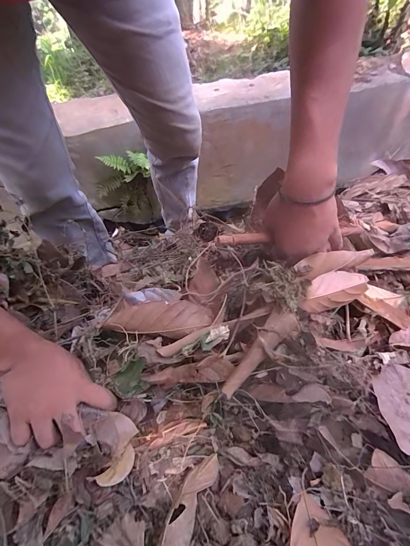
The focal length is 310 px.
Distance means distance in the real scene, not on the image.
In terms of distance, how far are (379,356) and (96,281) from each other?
0.482 meters

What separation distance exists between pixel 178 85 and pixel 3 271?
40.7cm

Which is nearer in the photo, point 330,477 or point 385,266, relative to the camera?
point 330,477

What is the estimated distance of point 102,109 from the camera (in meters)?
1.510

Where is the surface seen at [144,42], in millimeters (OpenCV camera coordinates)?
(-90, -344, 459)

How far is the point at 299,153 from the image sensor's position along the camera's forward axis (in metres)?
0.328

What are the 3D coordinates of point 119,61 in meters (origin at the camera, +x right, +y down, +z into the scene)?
(-0.136, -0.337, 0.488)

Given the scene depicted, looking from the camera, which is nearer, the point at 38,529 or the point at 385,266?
the point at 38,529

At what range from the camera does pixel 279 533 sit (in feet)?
0.962

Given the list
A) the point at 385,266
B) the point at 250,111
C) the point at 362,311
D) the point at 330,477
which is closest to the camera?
the point at 330,477

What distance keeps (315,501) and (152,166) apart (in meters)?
0.649

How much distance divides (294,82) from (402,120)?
1756 mm

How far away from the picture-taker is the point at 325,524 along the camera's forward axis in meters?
0.269

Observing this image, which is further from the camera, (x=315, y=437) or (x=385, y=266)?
(x=385, y=266)

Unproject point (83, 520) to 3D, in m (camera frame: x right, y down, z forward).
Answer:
(-0.140, 0.285, 0.354)

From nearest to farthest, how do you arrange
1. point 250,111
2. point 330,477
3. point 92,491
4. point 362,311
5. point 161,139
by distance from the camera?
point 330,477 < point 92,491 < point 362,311 < point 161,139 < point 250,111

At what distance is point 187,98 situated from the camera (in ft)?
1.768

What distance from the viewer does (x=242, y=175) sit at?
1868 mm

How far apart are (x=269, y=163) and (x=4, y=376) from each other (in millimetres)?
1597

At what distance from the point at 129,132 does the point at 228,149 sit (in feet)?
1.690

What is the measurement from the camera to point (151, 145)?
0.623 metres

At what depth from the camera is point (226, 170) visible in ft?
5.851

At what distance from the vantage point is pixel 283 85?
5.393 ft
